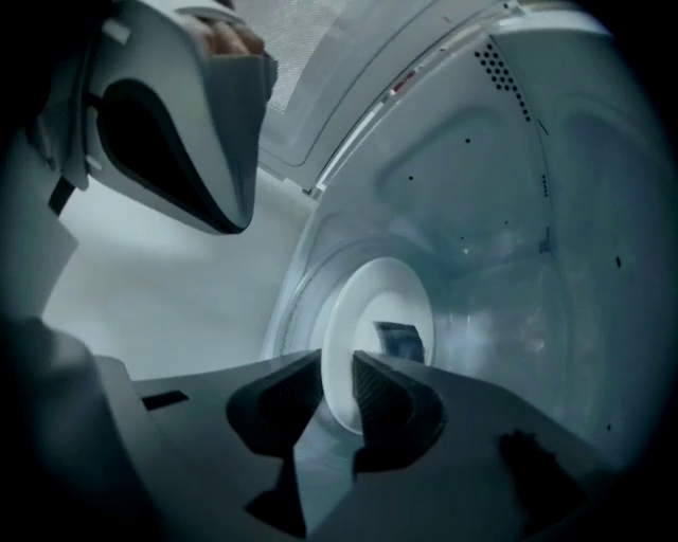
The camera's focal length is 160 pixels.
1. How far off is the spot at (247, 236) from whoever took this picture? No need to be exact. Use a full sentence.
Relative to the camera, the spot at (247, 236) sits at a depth of 14cm.
2. What's the camera's distance to the spot at (219, 191)? No need to be exact. Use a full sentence.
The picture puts the spot at (219, 191) at a depth of 5cm.
3. please estimate depth for the spot at (353, 161)
No need to be exact. Use a full sentence.
The spot at (353, 161) appears at a camera distance of 12cm.
4. Which lies at a shorter distance from the camera: the spot at (274, 220) or the spot at (288, 364)? Use a full sentence.
Of the spot at (288, 364) and the spot at (274, 220), the one nearer the lens is the spot at (288, 364).
